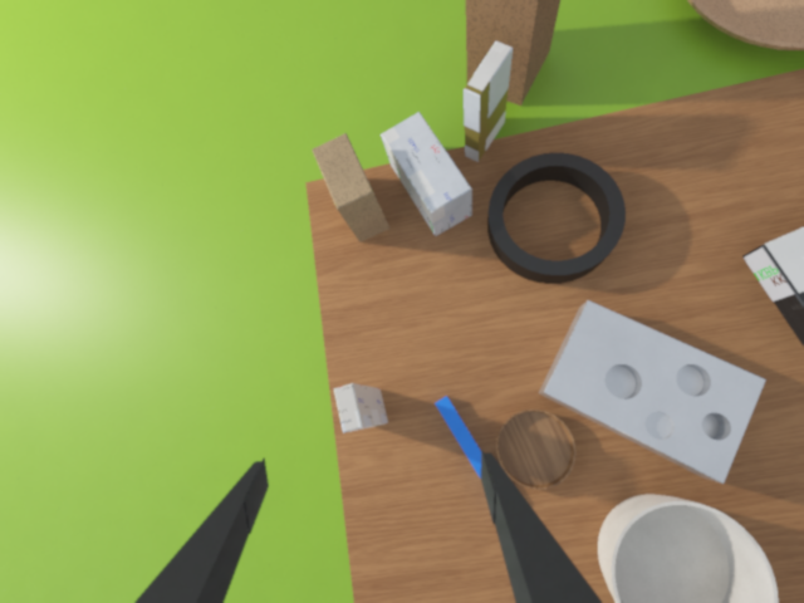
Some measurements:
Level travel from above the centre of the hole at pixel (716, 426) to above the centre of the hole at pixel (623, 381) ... 5.9 centimetres
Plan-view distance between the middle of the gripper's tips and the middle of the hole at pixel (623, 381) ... 13.7 centimetres
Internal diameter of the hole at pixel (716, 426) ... 1.7 centimetres
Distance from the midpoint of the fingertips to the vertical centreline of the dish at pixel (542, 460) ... 7.5 centimetres
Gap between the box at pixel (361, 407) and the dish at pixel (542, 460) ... 8.0 centimetres
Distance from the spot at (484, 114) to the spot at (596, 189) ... 10.2 centimetres
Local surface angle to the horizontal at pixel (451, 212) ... 90°
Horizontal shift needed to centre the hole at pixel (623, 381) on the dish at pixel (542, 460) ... 7.2 centimetres
